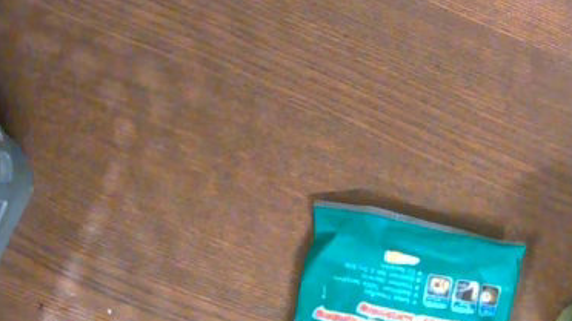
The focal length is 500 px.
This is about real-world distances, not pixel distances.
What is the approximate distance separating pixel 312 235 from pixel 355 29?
0.15 m

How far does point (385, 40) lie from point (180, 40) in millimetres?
142

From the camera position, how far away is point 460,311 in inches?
11.74

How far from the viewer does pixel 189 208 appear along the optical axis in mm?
340

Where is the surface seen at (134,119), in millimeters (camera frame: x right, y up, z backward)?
(-102, 28, -349)

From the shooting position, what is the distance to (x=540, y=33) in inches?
13.59

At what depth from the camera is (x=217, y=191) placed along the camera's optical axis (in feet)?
1.12

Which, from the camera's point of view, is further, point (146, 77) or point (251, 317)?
point (146, 77)

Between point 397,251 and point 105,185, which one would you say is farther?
point 105,185

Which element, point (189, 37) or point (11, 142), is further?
point (189, 37)

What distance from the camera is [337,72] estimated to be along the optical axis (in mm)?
348

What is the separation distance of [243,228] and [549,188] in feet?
0.70

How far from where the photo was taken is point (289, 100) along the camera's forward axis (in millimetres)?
347

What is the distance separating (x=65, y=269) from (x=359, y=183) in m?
0.20

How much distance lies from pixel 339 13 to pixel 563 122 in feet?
0.58

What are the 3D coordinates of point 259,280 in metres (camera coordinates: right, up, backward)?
(-0.017, -0.080, -0.332)

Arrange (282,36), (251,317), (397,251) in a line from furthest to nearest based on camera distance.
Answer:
(282,36)
(251,317)
(397,251)

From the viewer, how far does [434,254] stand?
30.6 centimetres

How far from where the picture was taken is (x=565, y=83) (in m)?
0.34

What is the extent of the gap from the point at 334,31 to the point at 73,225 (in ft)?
0.72

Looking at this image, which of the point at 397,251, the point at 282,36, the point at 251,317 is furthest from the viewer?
the point at 282,36

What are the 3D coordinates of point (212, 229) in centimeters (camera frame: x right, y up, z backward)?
(-4.8, -4.6, -33.8)

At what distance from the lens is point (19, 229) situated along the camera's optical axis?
343 millimetres
